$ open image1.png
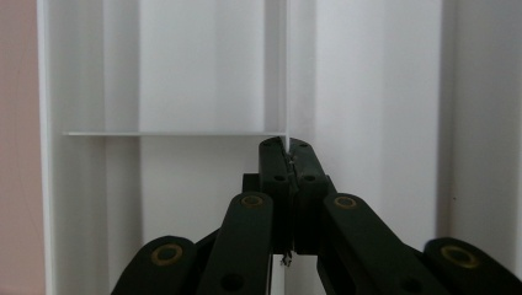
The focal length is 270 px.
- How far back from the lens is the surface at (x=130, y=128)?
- 7.4 inches
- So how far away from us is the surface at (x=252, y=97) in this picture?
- 7.3 inches
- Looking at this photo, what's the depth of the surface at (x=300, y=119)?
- 7.3 inches
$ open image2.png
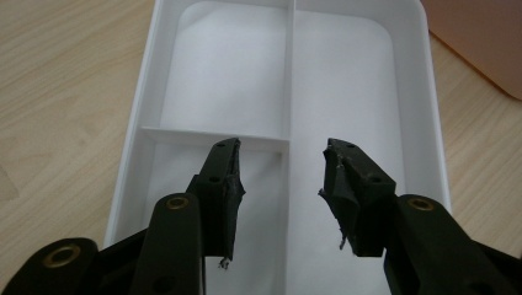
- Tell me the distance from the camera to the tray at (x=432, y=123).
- 5.7 inches
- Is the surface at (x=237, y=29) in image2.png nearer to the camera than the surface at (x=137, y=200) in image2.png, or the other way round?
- the surface at (x=137, y=200) in image2.png
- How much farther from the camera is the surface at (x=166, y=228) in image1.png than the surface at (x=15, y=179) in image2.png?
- 1.8 inches
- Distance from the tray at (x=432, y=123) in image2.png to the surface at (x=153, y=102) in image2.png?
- 6.0 inches
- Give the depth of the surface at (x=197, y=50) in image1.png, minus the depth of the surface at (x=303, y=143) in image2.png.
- 1.0 inches
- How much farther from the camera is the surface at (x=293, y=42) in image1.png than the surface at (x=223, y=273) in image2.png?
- 1.9 inches
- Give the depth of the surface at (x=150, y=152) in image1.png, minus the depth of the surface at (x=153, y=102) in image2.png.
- 1.6 inches
